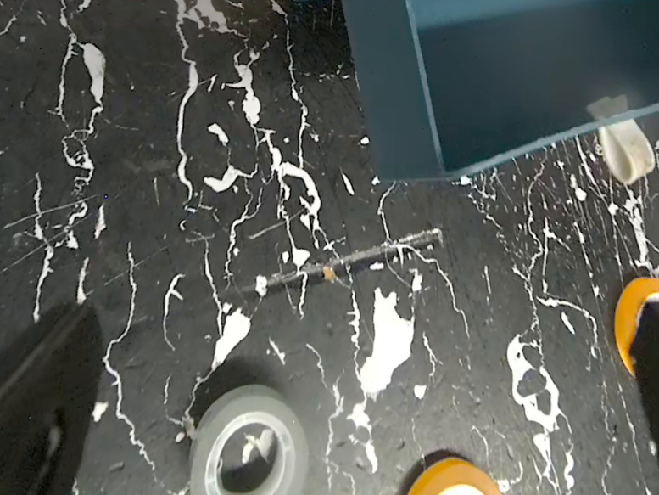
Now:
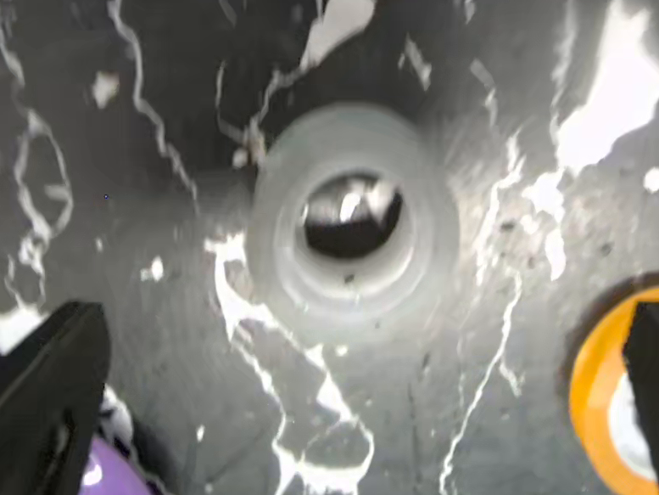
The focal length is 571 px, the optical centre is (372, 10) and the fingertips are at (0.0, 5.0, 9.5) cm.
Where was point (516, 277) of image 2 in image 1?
[350, 477]
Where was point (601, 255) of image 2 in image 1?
[399, 450]
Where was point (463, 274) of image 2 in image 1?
[318, 481]
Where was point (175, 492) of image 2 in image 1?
out of view
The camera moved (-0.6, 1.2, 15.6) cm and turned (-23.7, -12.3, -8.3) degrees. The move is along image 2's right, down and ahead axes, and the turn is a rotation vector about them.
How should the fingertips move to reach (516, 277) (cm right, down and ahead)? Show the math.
Match in image 1: (350, 477)
Lens distortion: small, but non-square pixels can throw off triangulation
Estimated depth: about 14.8 cm
Right of the camera: about 3.7 cm
Down from the camera: about 6.5 cm
From the fingertips = (right, down, depth) - fingertips = (3.7, 6.5, 14.8) - (0.0, 5.0, 9.5) = (3.7, 1.5, 5.3) cm
Between the fingers? no
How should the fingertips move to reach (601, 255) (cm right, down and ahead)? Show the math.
Match in image 1: (399, 450)
Lens distortion: small
Corrected for the turn = (399, 450) rotated by (23.7, 12.3, 8.3) degrees = (471, 164)
Shift in x = 471 - 601 = -130 px
Pixels from centre = 471 - 372 = 99 px
Depth = (focal length * move right - pixels from centre * move ahead) / shift = (571 * (-0.6) - 99 * 15.6) / (-130) = (-342.6 - 1544.4) / (-130) = -1887 / (-130) = 14.5 cm
Right of the camera: about 5.8 cm
Down from the camera: about 5.8 cm
From the fingertips = (right, down, depth) - fingertips = (5.8, 5.8, 14.5) - (0.0, 5.0, 9.5) = (5.8, 0.8, 5.0) cm
Between the fingers? no
